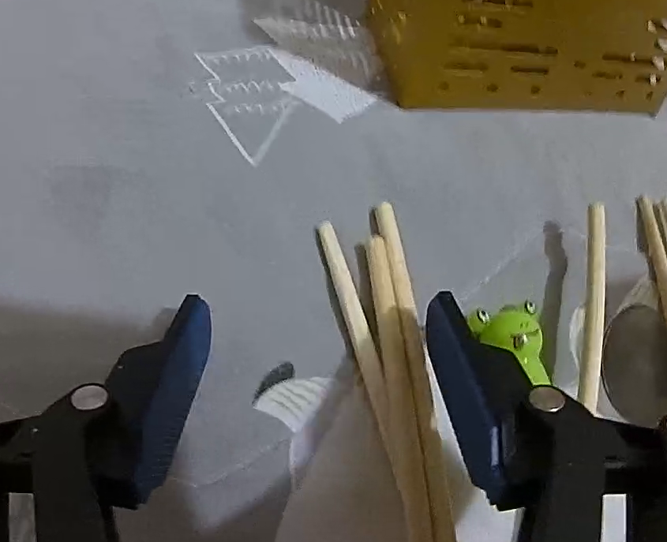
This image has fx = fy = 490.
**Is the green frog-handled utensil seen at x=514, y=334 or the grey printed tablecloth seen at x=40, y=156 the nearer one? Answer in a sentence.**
It's the green frog-handled utensil.

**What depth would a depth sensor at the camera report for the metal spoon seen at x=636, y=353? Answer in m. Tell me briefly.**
Roughly 0.140 meters from the viewpoint.

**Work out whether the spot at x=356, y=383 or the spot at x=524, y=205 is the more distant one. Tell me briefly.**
Probably the spot at x=524, y=205.

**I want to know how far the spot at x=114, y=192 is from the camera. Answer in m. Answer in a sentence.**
The spot at x=114, y=192 sits about 0.152 meters away.

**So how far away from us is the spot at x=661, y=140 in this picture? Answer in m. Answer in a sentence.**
The camera is 0.196 meters from the spot at x=661, y=140.

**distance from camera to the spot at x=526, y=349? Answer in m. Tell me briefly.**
About 0.128 meters from the camera.

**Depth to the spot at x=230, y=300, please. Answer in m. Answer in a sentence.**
Its depth is about 0.140 meters.

